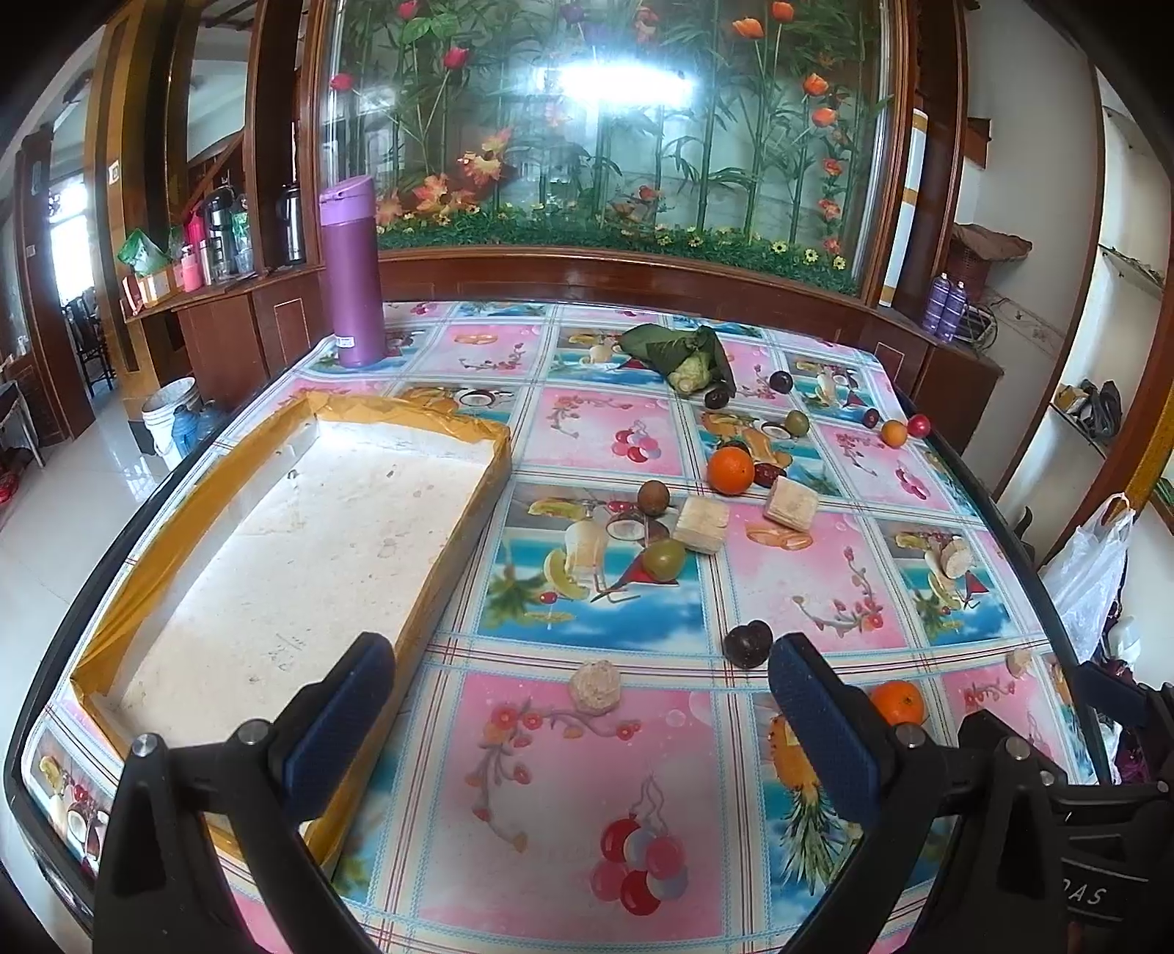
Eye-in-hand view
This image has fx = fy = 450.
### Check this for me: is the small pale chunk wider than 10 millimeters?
yes

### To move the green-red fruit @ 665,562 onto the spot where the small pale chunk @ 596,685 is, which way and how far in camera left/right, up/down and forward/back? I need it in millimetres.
41 millimeters to the left, 48 millimeters down, 60 millimeters back

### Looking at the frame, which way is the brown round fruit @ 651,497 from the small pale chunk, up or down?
up

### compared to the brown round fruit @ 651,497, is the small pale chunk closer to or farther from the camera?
closer

